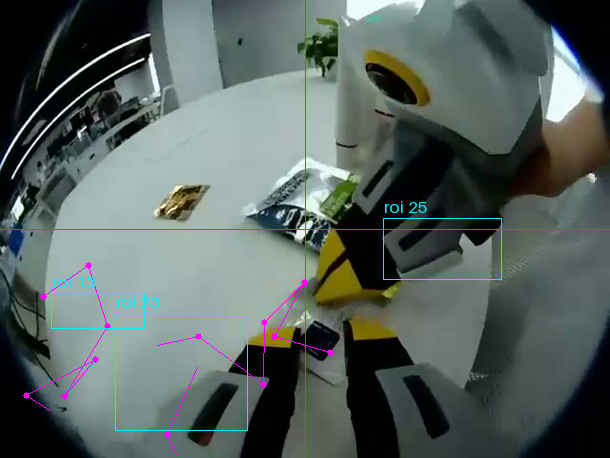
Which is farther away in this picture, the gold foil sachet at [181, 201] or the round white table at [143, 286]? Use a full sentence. Of the gold foil sachet at [181, 201] and the round white table at [143, 286], the more remote from the camera is the gold foil sachet.
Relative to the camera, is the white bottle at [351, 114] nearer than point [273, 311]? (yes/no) No.
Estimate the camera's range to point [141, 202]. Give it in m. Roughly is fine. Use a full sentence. Along the camera's viewing axis, point [141, 202] is 0.23 m out.
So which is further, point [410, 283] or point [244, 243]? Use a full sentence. Depth comparison of point [410, 283] and point [244, 243]: the farther is point [244, 243].
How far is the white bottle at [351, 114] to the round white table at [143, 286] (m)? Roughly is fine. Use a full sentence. In the real scene, the white bottle at [351, 114] and the round white table at [143, 286] are separated by 0.28 m, point to point.
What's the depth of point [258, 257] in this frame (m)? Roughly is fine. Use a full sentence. From the look of it, point [258, 257] is 0.17 m from the camera.
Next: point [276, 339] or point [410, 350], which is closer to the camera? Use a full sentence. Comparing point [276, 339] with point [410, 350], the nearer to the camera is point [276, 339].
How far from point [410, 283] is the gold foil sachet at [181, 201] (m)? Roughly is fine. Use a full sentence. The vector from the gold foil sachet at [181, 201] to point [410, 283] has a length of 0.27 m.
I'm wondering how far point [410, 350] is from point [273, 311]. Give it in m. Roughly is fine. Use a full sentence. The Euclidean distance from point [273, 311] to point [410, 350] measures 0.10 m.
